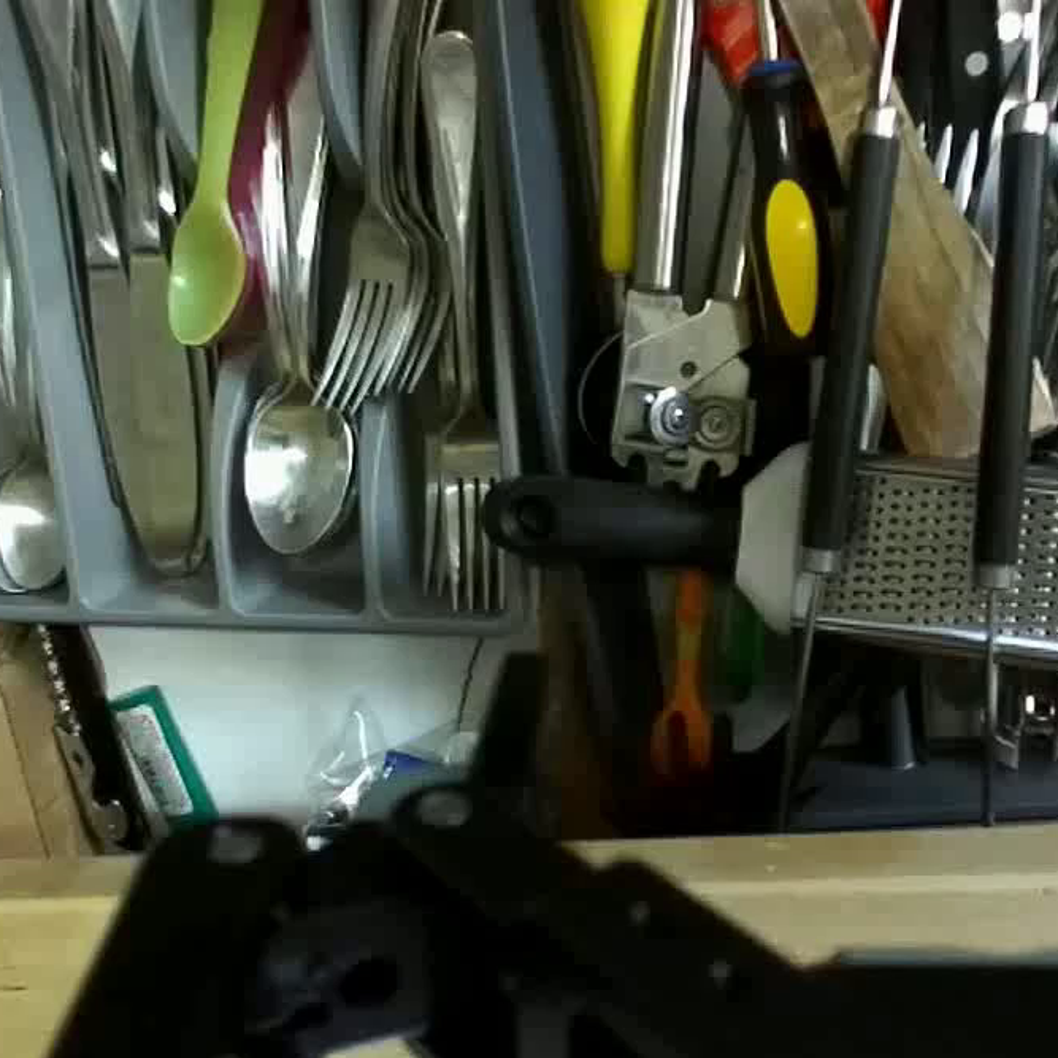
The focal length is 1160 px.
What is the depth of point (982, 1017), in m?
0.089
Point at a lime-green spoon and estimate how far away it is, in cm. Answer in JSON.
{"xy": [210, 262], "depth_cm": 44.2}
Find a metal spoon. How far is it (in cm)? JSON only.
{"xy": [300, 475], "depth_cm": 45.0}
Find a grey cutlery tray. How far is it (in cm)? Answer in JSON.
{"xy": [146, 600], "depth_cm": 48.2}
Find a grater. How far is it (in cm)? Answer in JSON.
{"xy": [1050, 557], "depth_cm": 37.5}
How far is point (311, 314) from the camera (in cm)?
44.5
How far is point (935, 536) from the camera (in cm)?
38.5
